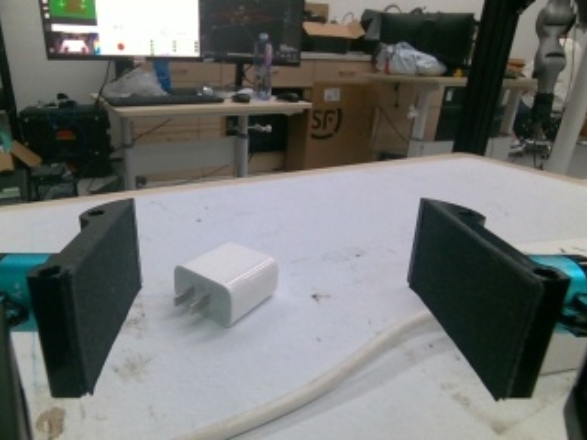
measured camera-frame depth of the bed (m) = Not in frame.
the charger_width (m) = 0.056
